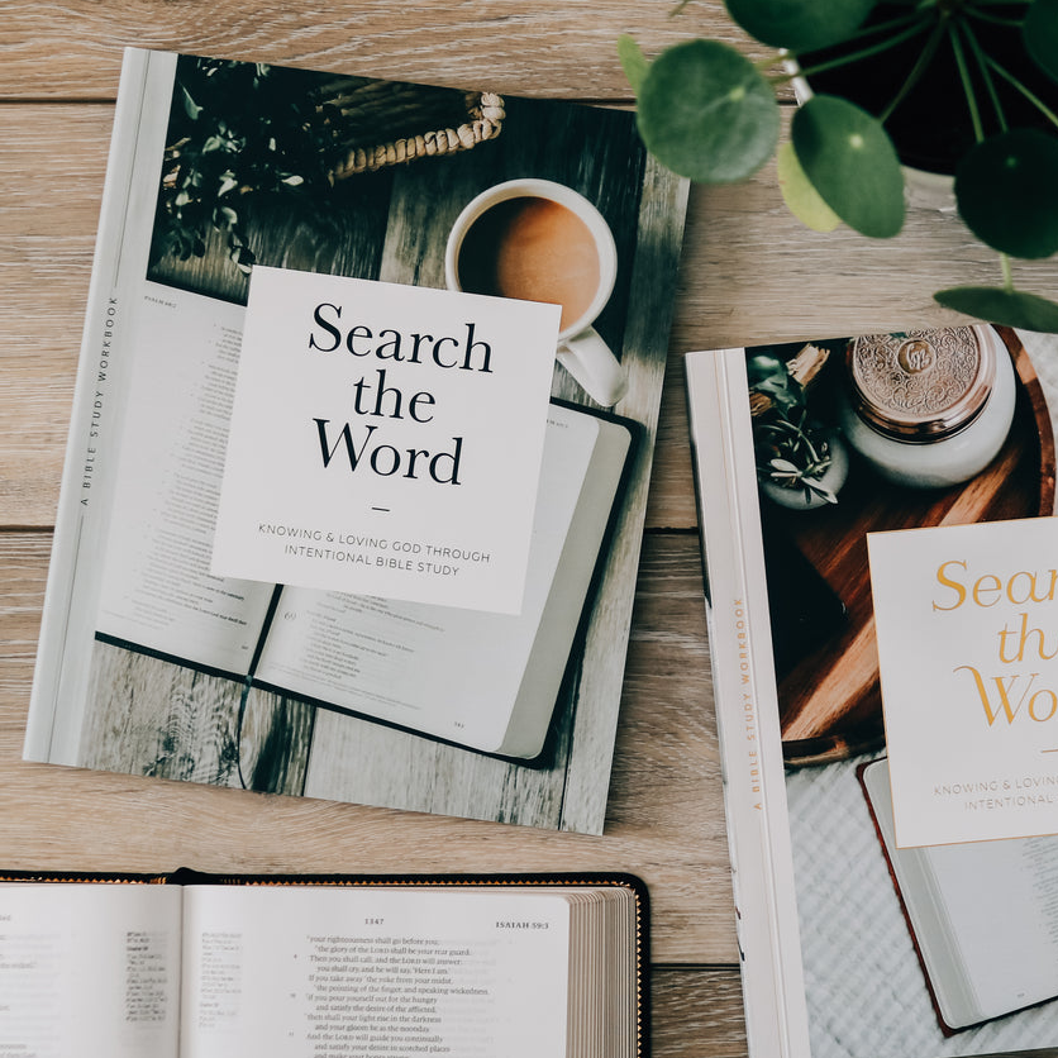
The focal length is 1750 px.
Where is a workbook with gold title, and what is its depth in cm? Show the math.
Location: (1010, 687)
Edge pixels: (967, 327), (1048, 1043)
Apparent span = √((1048 - 967)² + (1043 - 327)²) = 721 px
Physical span ≈ 25.0 cm
Distance from the camera = focal length × physical span / apparent span = 1750 × 25.0 / 721 = 60.7 cm
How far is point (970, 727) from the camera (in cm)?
60.5
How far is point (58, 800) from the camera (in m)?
0.617
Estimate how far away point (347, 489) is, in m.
0.612
